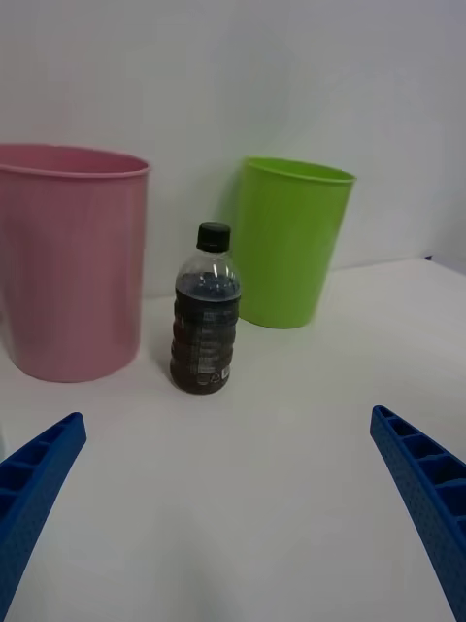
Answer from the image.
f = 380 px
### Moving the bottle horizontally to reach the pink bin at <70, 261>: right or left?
left

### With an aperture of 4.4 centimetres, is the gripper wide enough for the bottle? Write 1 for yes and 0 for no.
0

